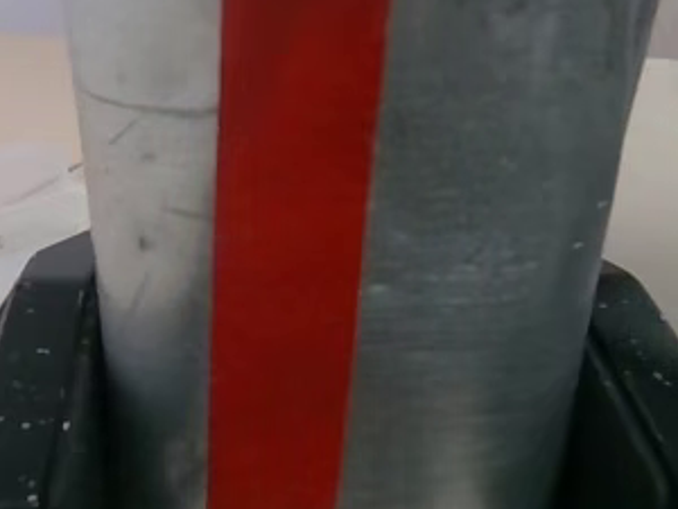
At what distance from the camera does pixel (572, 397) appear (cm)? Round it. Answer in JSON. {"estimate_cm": 7}
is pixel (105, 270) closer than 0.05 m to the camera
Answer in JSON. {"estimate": false}
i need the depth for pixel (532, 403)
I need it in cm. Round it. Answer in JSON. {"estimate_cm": 7}
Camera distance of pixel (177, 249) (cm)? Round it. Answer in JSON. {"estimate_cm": 6}
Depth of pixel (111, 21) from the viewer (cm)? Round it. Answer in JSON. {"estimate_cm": 6}
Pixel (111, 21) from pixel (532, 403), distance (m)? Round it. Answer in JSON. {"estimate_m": 0.04}
